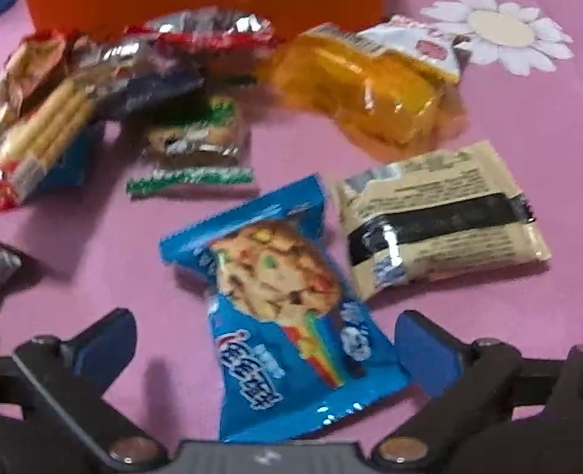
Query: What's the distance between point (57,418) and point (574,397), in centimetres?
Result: around 8.7 centimetres
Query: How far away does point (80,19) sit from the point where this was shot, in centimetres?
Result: around 29.6 centimetres
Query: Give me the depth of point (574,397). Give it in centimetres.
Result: around 6.6 centimetres
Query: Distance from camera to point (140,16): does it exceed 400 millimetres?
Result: no
